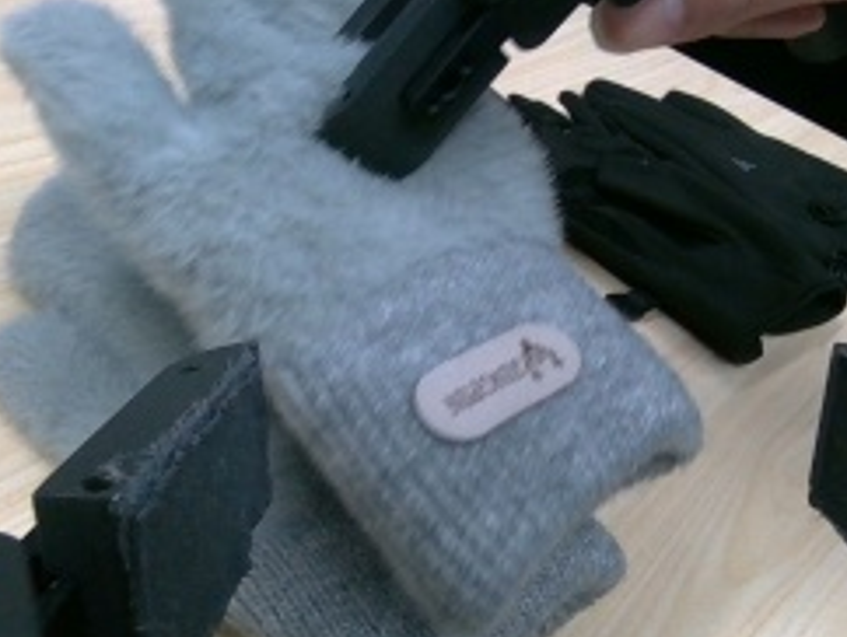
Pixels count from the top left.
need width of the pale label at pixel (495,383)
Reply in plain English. Something like 15 millimeters.
